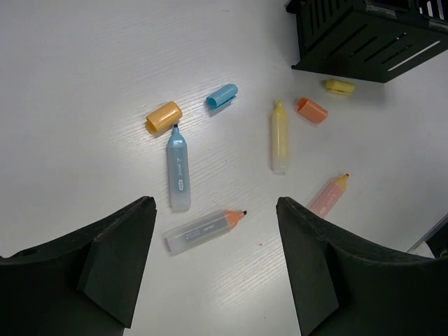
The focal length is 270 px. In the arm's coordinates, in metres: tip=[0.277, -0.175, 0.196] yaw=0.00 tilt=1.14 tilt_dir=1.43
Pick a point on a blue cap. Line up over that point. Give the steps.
Blue cap: at (221, 97)
Going straight down, the gripper lands at: (173, 220)
Error right in the picture ≈ 0.052 m
Error up in the picture ≈ 0.154 m
Picture right, in the arm's axes = (cos(yaw), sin(yaw)) = (cos(0.00), sin(0.00)) = (1.000, 0.000)
Picture up, in the arm's axes = (-sin(yaw), cos(yaw)) = (0.000, 1.000)
Move = error right × picture right + error up × picture up = 0.052 × (1.000, 0.000) + 0.154 × (0.000, 1.000) = (0.052, 0.154) m
New position = tip + move = (0.277, -0.175) + (0.052, 0.154) = (0.329, -0.021) m
Distance to move = √(0.052² + 0.154²) = 0.163 m
Lined up before moving (within 0.02 m)? 0.163 ≥ 0.02, so no
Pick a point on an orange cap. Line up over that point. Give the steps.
Orange cap: at (309, 108)
Going straight down, the gripper lands at: (173, 220)
Error right in the picture ≈ 0.186 m
Error up in the picture ≈ 0.161 m
Picture right, in the arm's axes = (cos(yaw), sin(yaw)) = (cos(0.00), sin(0.00)) = (1.000, 0.000)
Picture up, in the arm's axes = (-sin(yaw), cos(yaw)) = (0.000, 1.000)
Move = error right × picture right + error up × picture up = 0.186 × (1.000, 0.000) + 0.161 × (0.000, 1.000) = (0.186, 0.161) m
New position = tip + move = (0.277, -0.175) + (0.186, 0.161) = (0.463, -0.014) m
Distance to move = √(0.186² + 0.161²) = 0.246 m
Lined up before moving (within 0.02 m)? 0.246 ≥ 0.02, so no
